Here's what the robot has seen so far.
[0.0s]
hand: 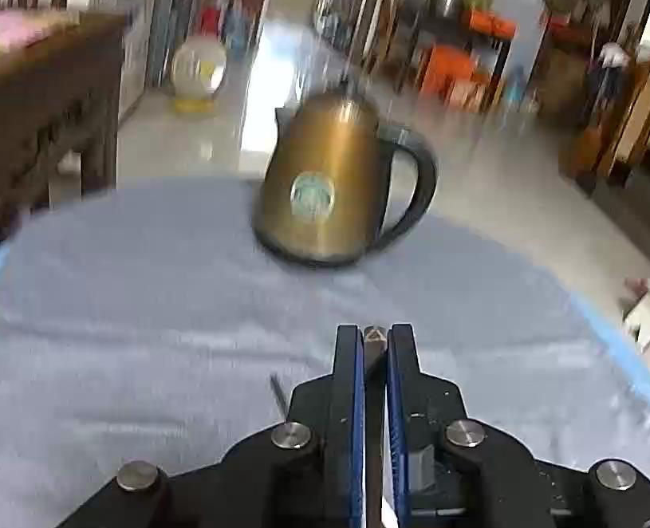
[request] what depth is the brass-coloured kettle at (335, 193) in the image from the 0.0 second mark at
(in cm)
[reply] 56.2
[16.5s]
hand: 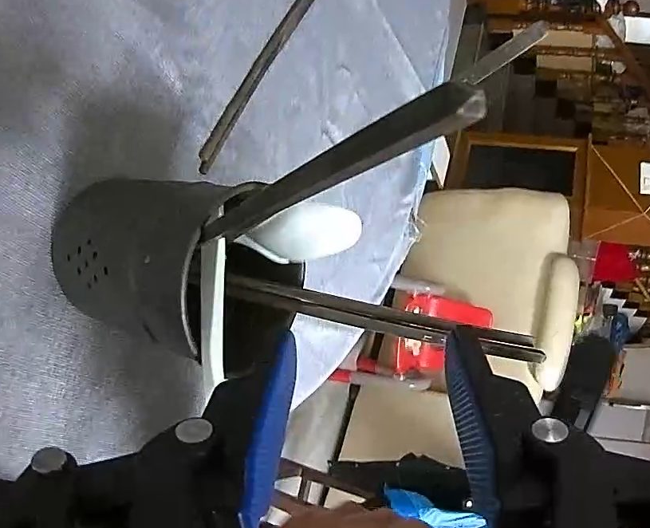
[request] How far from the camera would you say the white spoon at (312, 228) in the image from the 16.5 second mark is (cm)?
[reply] 20.5
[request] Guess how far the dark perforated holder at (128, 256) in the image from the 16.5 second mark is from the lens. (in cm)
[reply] 17.9
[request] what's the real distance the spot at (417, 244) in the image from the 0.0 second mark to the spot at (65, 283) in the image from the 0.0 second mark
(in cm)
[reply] 49.0
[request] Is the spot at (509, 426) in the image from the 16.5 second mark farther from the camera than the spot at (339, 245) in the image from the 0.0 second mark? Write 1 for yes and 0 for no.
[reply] 0
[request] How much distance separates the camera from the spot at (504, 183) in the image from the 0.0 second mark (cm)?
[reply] 270.0
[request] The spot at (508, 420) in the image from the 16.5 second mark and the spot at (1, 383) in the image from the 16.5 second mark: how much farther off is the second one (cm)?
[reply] 10.3
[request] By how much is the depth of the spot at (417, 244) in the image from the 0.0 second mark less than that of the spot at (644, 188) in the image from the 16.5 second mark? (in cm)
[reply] 122.3
